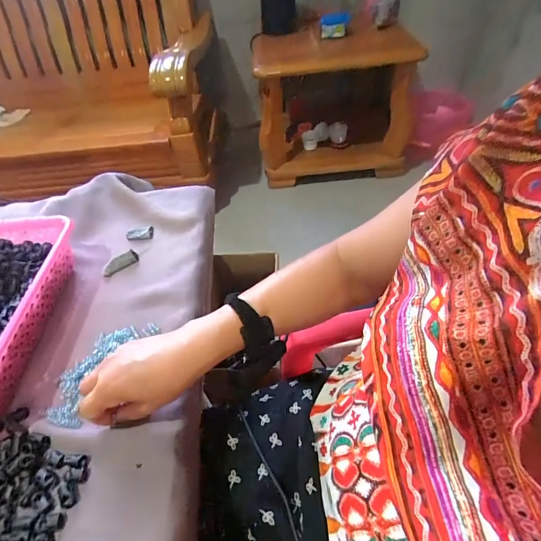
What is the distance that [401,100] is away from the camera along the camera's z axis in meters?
1.414

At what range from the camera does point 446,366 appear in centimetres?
22.6

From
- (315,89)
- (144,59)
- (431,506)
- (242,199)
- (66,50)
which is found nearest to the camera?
(431,506)

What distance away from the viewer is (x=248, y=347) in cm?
42.7

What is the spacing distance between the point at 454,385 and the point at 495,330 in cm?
4.4

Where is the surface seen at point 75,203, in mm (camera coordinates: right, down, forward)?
(-353, -122, 635)

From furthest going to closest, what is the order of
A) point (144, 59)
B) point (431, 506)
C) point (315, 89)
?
point (144, 59), point (315, 89), point (431, 506)

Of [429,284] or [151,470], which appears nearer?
[429,284]

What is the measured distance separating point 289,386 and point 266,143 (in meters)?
1.417

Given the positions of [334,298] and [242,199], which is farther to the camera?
[242,199]

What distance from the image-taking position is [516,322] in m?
0.203

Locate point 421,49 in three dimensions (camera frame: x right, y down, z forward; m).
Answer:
(0.538, -0.787, 1.249)

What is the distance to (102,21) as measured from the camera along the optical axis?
5.749ft

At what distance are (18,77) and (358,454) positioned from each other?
2.382 meters

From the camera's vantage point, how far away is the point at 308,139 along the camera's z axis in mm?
1662

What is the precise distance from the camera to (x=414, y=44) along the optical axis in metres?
1.214

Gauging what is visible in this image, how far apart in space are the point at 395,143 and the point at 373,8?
0.500 m

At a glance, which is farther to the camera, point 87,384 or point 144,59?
point 144,59

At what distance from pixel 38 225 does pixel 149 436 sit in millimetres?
370

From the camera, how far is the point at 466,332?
221 mm

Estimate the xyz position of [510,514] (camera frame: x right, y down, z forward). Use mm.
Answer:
(132, 134, 193)

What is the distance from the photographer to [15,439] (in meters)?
0.373

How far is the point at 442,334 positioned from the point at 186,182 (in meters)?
1.389
